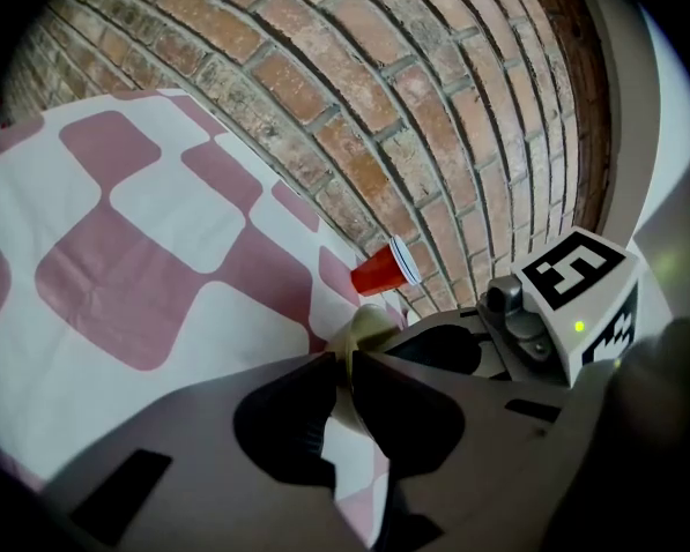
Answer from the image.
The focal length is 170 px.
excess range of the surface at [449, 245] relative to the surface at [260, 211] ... 163 millimetres
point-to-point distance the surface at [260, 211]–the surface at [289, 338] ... 128 millimetres
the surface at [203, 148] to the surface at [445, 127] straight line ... 300 millimetres
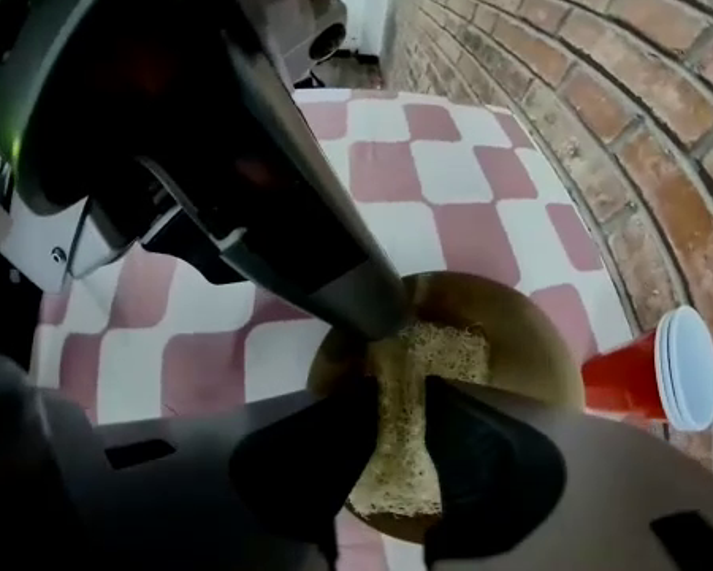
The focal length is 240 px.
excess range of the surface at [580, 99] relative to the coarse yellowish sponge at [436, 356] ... 38 millimetres
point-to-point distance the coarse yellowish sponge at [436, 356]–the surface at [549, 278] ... 142 millimetres
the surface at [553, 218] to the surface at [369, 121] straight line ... 235 millimetres
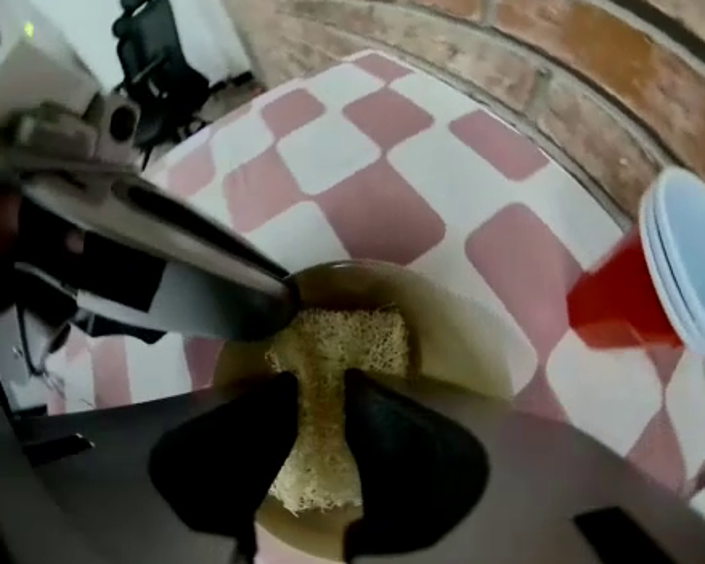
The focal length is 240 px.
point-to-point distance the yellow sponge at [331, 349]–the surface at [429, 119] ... 211 millimetres
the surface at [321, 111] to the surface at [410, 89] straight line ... 99 millimetres
